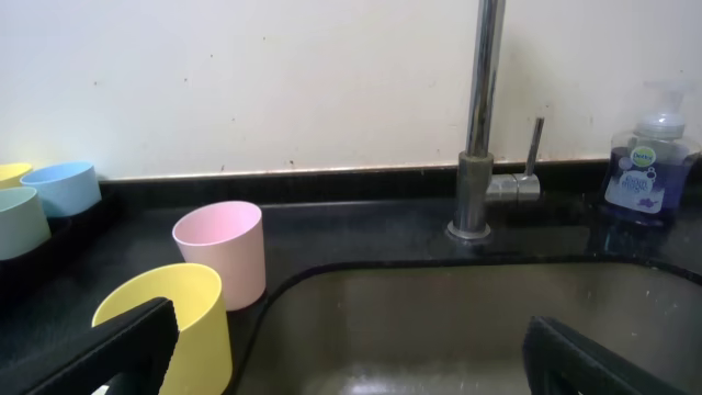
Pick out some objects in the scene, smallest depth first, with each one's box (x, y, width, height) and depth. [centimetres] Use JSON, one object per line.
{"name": "yellow cup", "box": [92, 263, 141, 132], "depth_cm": 23.2}
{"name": "pink cup", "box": [172, 201, 93, 110], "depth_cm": 35.2}
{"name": "black cup tray", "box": [0, 193, 121, 115], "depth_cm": 36.8}
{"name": "light green cup", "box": [0, 187, 50, 73], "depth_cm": 38.0}
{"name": "silver metal faucet", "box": [449, 0, 95, 240], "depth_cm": 39.9}
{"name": "soap dispenser bottle", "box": [600, 82, 100, 144], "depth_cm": 40.3}
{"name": "stainless steel sink", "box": [237, 263, 465, 132], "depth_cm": 43.1}
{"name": "blue cup", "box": [21, 161, 80, 56], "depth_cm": 44.7}

